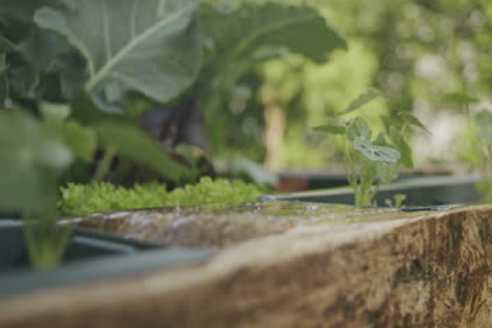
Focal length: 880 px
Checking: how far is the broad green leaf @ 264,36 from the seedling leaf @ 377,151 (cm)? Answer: 49.4
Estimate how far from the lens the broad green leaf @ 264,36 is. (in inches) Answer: 49.5
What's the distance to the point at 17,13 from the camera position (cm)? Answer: 100.5
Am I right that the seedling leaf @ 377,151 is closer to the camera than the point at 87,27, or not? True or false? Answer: True
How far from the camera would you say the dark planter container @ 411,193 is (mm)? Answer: 1067
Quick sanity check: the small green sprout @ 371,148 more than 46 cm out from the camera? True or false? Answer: True
